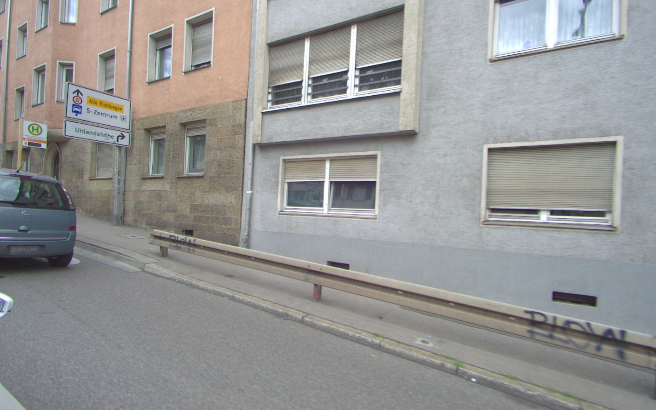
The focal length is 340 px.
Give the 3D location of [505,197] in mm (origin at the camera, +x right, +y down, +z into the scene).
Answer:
(2967, -272, 5699)

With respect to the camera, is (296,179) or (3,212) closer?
(3,212)

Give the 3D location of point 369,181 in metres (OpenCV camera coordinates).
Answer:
(0.84, -0.66, 7.12)

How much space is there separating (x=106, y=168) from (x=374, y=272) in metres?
11.3

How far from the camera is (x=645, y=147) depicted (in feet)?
15.5

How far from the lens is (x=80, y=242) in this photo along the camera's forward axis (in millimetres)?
5517

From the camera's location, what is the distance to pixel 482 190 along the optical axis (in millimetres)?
5783

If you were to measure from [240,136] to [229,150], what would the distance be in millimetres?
483

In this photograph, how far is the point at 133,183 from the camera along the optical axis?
36.9 ft

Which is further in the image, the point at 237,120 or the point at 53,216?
the point at 237,120

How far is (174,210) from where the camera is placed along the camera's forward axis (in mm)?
10098

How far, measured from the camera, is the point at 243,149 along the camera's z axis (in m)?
8.68

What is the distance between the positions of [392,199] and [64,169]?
1431cm

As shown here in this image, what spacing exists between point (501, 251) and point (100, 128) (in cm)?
1155

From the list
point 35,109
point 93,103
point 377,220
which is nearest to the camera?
point 377,220

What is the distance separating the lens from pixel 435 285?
6149 millimetres

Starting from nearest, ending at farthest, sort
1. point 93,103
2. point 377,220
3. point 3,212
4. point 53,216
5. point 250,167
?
point 3,212, point 53,216, point 377,220, point 250,167, point 93,103

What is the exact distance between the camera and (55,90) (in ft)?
43.3

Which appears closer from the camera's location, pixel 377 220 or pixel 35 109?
pixel 377 220

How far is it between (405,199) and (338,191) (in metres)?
1.59

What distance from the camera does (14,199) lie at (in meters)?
5.12

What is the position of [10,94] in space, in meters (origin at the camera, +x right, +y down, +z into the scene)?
(-16.47, -5.94, 17.38)

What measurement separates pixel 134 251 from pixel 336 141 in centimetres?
497
